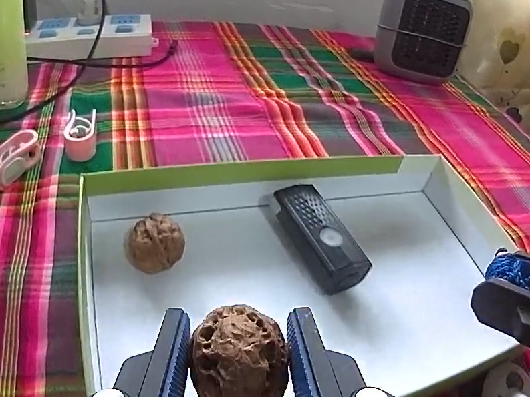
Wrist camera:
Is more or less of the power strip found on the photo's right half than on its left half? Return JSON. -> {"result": "less"}
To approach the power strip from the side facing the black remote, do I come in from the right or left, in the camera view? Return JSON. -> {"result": "right"}
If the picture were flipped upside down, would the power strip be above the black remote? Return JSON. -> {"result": "no"}
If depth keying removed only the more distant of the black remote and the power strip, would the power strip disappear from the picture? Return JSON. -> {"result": "yes"}
